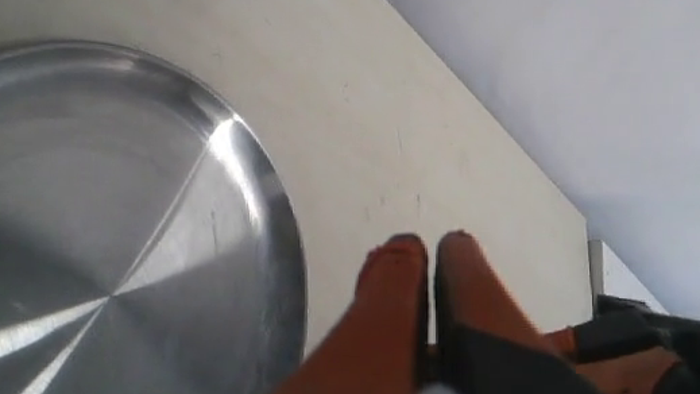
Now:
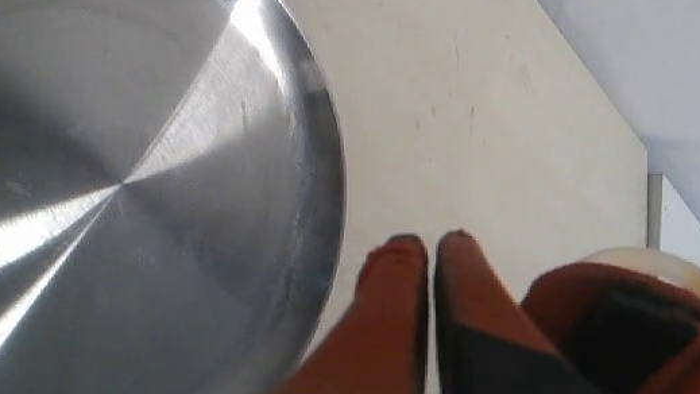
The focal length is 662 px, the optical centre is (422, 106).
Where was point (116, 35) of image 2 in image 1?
[104, 167]
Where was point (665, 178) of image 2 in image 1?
[604, 244]
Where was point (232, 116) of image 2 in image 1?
[203, 227]
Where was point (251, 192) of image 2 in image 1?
[222, 293]
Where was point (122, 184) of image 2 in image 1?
[110, 296]
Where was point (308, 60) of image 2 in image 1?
[269, 171]
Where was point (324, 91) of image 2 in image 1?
[284, 196]
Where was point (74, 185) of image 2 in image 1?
[72, 302]
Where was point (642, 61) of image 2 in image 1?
[570, 138]
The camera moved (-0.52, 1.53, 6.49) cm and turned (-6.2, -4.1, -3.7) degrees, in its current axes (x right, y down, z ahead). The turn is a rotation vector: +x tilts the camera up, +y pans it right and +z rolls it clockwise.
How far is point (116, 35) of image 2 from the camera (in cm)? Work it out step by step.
In image 1: (104, 167)
Lens distortion: small
Without the rotation = (104, 167) rotated by (6.2, 4.1, 3.7) degrees = (160, 76)
Disparity in x = 160 − 116 = 44 px
Pixels from centre = 160 − 422 = -262 px
Depth = (focal length × move right − pixels from centre × move ahead) / disparity = (662 × (-0.52) − (-262) × 6.49) / 44 = (-344.24 − (-1700.38)) / 44 = 1356.14 / 44 = 30.8 cm
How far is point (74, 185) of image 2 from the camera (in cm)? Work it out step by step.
In image 1: (72, 302)
Lens distortion: small
Without the rotation = (72, 302) rotated by (6.2, 4.1, 3.7) degrees = (129, 201)
Disparity in x = 129 − 74 = 55 px
Pixels from centre = 129 − 422 = -293 px
Depth = (focal length × move right − pixels from centre × move ahead) / disparity = (662 × (-0.52) − (-293) × 6.49) / 55 = (-344.24 − (-1901.57)) / 55 = 1557.33 / 55 = 28.3 cm
